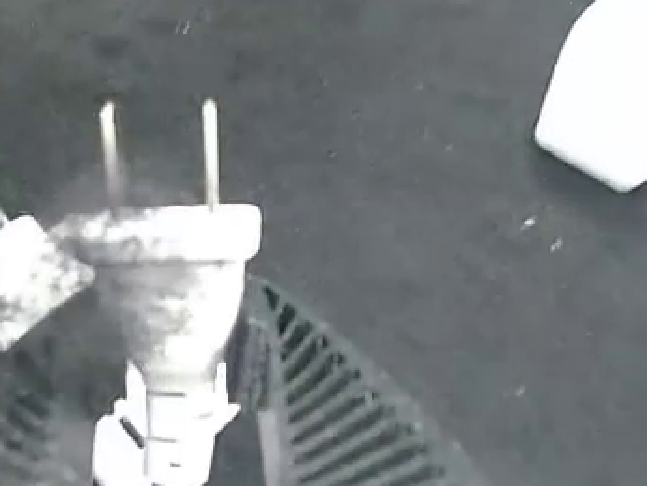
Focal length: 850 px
**Question:** Depth of the two-prong plug located at (158, 255) from the viewer, in cm? Just the number.
**Answer:** 11.0

**Question:** Is it the case that point (6, 109) is closer to the camera than point (232, 339)? Answer yes or no.
**Answer:** No.

**Question:** How far into the scene is point (546, 399), counting from the camera, in cm? Just the number.
**Answer:** 20.4

**Question:** Where along the depth axis is point (470, 318), counting from the camera, in cm? Just the number.
**Answer:** 20.3

